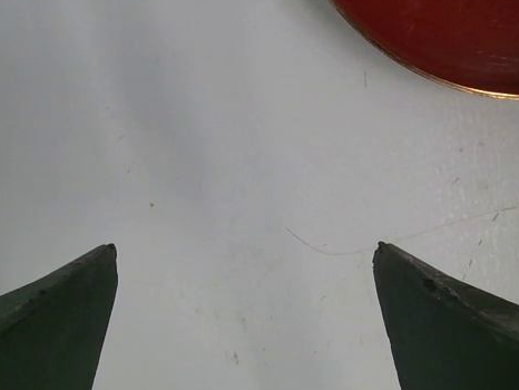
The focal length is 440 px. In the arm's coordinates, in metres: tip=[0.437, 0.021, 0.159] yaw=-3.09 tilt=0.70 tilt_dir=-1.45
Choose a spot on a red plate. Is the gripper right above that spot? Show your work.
Red plate: at (488, 12)
Spot straight below the gripper: (261, 190)
Offset right in the picture ≈ 0.136 m
Offset up in the picture ≈ 0.109 m
Picture right, in the arm's axes = (cos(yaw), sin(yaw)) = (cos(-3.09), sin(-3.09)) = (-0.999, -0.052)
Picture up, in the arm's axes = (-sin(yaw), cos(yaw)) = (0.052, -0.999)
Move = offset right × picture right + offset up × picture up = 0.136 × (-0.999, -0.052) + 0.109 × (0.052, -0.999) = (-0.130, -0.116) m
Target = tip + move = (0.437, 0.021) + (-0.130, -0.116) = (0.307, -0.095) m
Distance to move = √((-0.130)² + (-0.116)²) = 0.174 m
Lined up (within 0.02 m)? 0.174 ≥ 0.02, so no
